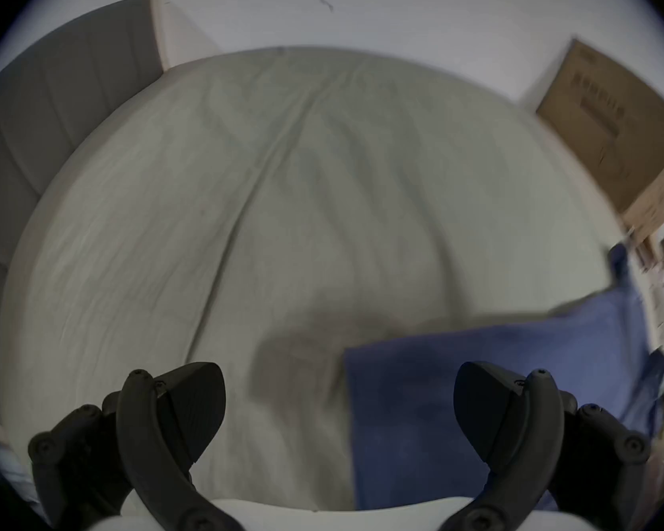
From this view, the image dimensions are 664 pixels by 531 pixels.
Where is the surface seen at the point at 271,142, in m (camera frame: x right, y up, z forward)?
(-0.054, 0.107, 0.175)

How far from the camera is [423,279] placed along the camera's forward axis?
0.119 meters

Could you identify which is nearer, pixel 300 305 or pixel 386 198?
pixel 300 305

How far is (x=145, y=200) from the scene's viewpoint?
144 mm

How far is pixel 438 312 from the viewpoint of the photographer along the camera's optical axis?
0.110 metres

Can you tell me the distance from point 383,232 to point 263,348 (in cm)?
9.3

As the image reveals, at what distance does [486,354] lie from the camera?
0.323 ft

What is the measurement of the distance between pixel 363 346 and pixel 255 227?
3.59 inches

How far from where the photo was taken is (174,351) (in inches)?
3.75

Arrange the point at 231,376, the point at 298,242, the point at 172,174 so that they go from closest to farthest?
the point at 231,376
the point at 298,242
the point at 172,174

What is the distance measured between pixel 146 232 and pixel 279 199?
104 mm

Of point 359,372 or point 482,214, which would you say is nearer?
point 359,372

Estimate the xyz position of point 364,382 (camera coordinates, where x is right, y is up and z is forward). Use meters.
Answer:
(0.014, -0.054, 0.095)

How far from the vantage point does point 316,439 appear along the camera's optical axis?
0.081m

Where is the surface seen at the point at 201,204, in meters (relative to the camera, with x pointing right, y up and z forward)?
(-0.093, 0.043, 0.141)

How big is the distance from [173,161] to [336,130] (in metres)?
0.159

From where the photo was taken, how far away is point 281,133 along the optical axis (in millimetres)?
182

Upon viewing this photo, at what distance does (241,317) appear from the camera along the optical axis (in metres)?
0.106

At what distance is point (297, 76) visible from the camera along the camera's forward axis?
10.82 inches

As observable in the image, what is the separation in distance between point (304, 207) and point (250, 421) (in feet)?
0.404

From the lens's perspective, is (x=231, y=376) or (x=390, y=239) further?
(x=390, y=239)

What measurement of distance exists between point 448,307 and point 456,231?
2.21 inches

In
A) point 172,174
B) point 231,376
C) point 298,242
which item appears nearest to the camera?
point 231,376
